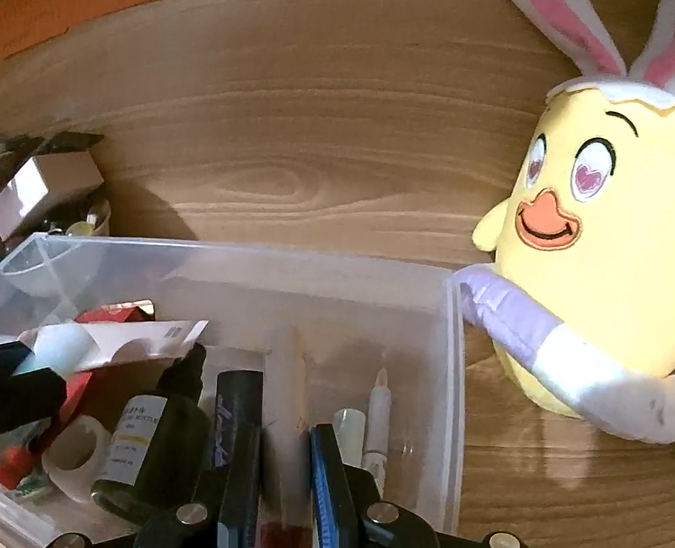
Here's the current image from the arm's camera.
1. how much further back is the spot at <103, 105> compared to the spot at <401, 278>
Reply in plain English.
74 millimeters more distance.
2. Would the spot at <579, 468> be farther from the viewpoint than the spot at <108, 502>? Return a boolean.
true
3. Between the spot at <134, 459> and the spot at <327, 291>, how much farther out is the latter? Reply in plain English.
About 69 millimeters.
4. Say how far the spot at <401, 278> is from the spot at <579, 468>. Reply in plain English.
approx 142 millimeters
